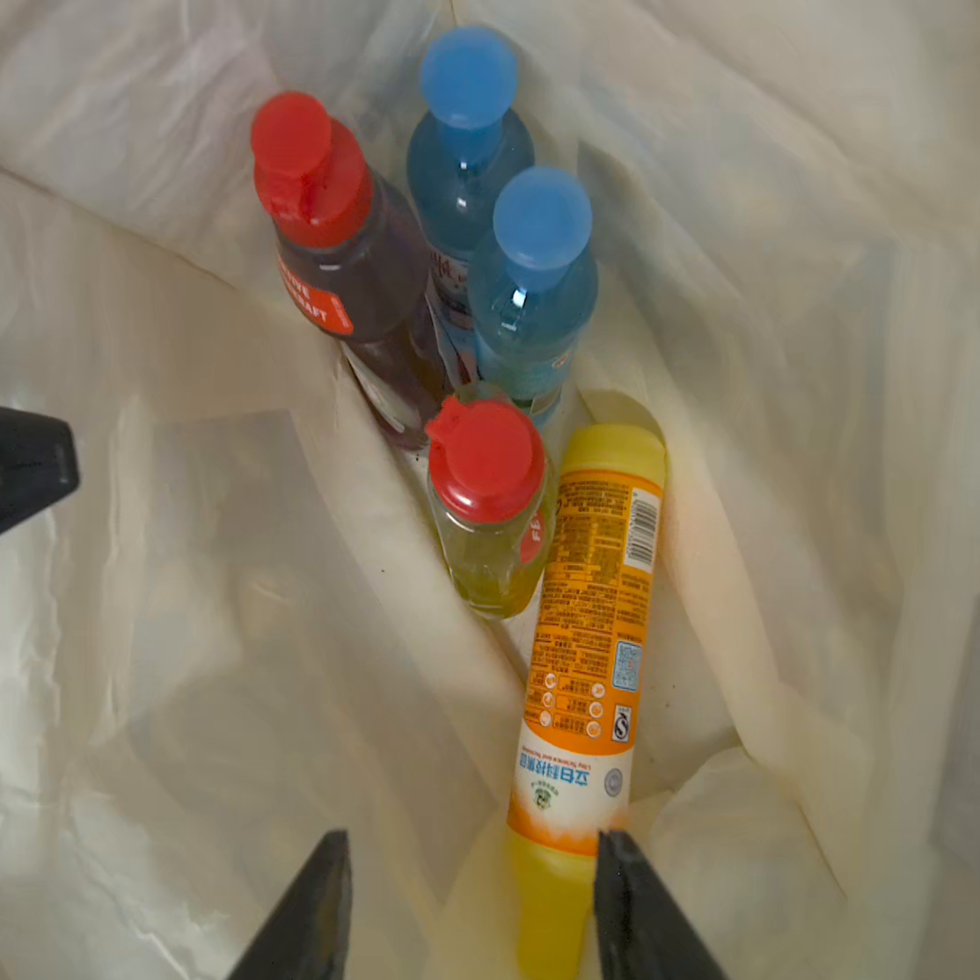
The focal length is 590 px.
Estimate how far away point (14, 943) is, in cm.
15.5
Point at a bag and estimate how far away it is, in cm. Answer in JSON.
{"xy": [86, 822], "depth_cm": 17.5}
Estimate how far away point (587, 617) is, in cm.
28.7
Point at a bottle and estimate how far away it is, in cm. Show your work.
Pixel: (603, 559)
Edge pixels: (526, 695), (639, 712)
Size in pixels = √((639 − 526)² + (712 − 695)²) = 114 px
Actual size ≈ 5.5 cm
Depth = focal length × actual size / size in pixels = 590 × 5.5 / 114 = 28.5 cm
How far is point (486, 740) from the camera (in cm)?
33.4
